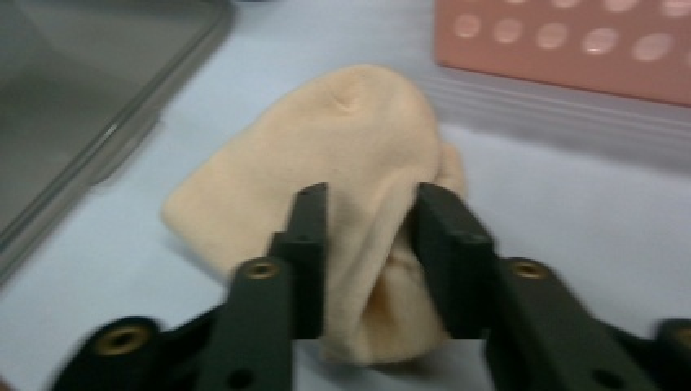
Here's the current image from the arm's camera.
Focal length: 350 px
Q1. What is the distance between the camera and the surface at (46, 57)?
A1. Around 0.206 m.

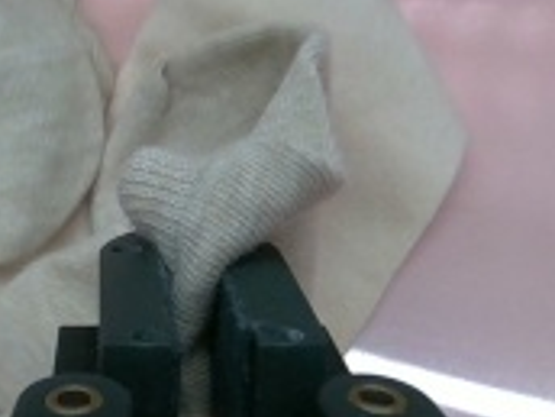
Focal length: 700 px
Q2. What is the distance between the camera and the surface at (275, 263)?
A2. Around 0.098 m.

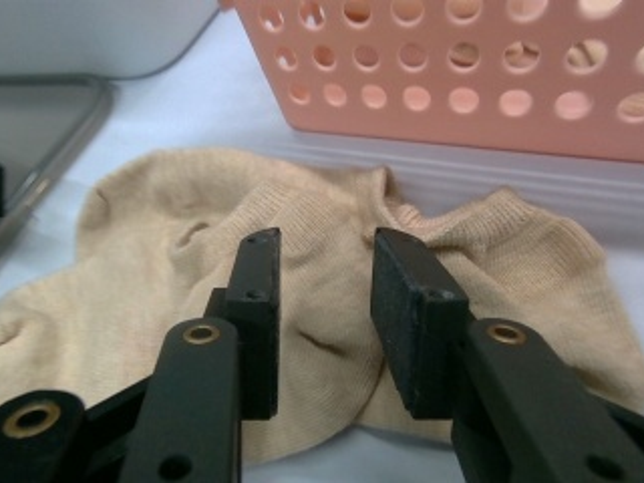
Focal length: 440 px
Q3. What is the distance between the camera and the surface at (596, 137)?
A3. Around 0.135 m.

